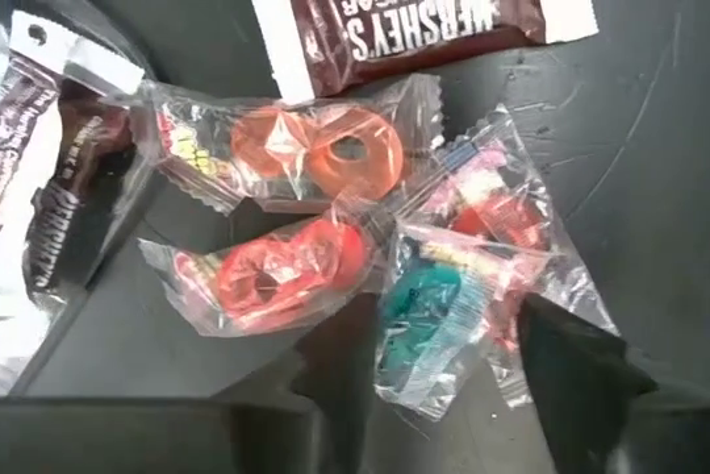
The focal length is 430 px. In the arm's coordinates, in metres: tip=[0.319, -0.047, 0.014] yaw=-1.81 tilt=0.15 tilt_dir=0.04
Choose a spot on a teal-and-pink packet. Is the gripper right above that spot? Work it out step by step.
Teal-and-pink packet: at (418, 296)
Going straight down, the gripper lands at: (445, 311)
Error right in the image ≈ -0.007 m
Error up in the image ≈ 0.006 m
Image right, in the arm's axes = (cos(yaw), sin(yaw)) = (cos(-1.81), sin(-1.81)) = (-0.237, -0.972)
Image up, in the arm's axes = (-sin(yaw), cos(yaw)) = (0.972, -0.237)
Move = error right × image right + error up × image up = -0.007 × (-0.237, -0.972) + 0.006 × (0.972, -0.237) = (0.007, 0.005) m
Goal = tip + move = (0.319, -0.047) + (0.007, 0.005) = (0.326, -0.042) m
Distance to move = √(0.007² + 0.005²) = 0.009 m
Lined up (within 0.02 m)? 0.009 < 0.02, so yes
